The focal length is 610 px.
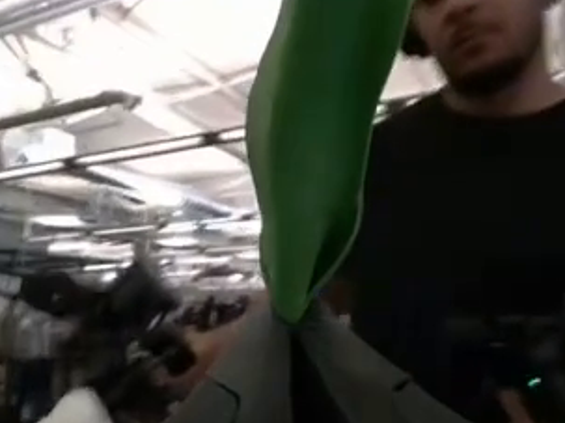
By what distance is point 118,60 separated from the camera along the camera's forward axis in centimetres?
396.6

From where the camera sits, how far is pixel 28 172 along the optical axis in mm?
4723

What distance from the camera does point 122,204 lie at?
5.104 m

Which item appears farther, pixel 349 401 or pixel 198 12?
pixel 198 12

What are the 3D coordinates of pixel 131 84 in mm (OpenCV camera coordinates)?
(-1062, -886, 4205)

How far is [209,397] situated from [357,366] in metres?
0.021

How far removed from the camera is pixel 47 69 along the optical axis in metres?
3.979

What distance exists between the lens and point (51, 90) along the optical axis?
164.67 inches

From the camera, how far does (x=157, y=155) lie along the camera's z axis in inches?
189.65

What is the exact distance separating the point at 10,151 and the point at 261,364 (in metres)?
5.182

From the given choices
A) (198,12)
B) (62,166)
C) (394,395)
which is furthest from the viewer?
(62,166)

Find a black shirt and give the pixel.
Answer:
(523, 265)

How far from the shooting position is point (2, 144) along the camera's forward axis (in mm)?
4733

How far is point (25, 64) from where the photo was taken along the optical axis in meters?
3.841

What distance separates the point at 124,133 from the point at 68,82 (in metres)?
0.689

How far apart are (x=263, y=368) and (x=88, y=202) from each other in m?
5.282

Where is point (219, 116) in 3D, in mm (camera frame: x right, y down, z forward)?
(-500, -737, 4714)

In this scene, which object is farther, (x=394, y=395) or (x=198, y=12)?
(x=198, y=12)
